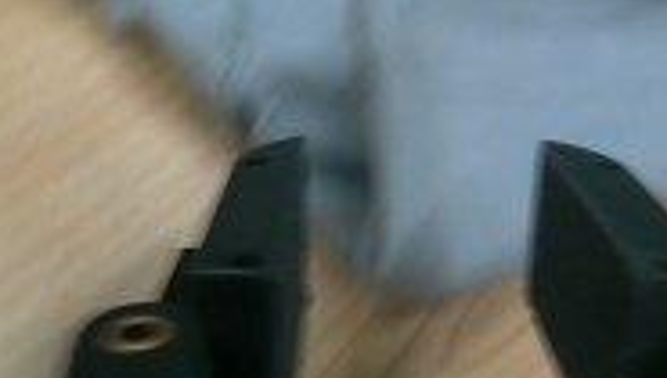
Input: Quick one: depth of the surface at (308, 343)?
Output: 13.3 centimeters
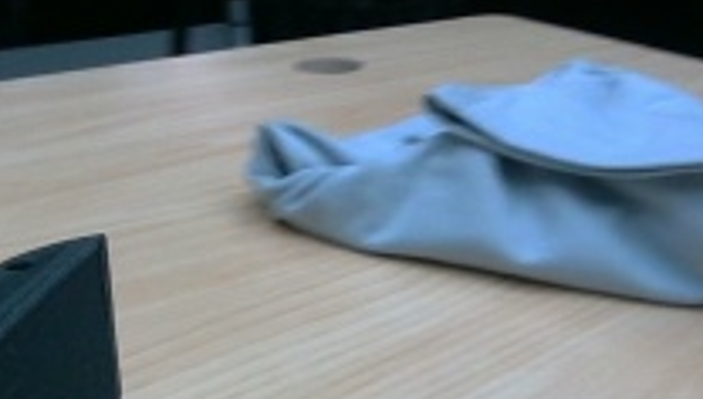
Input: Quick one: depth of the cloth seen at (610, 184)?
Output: 25.6 centimeters
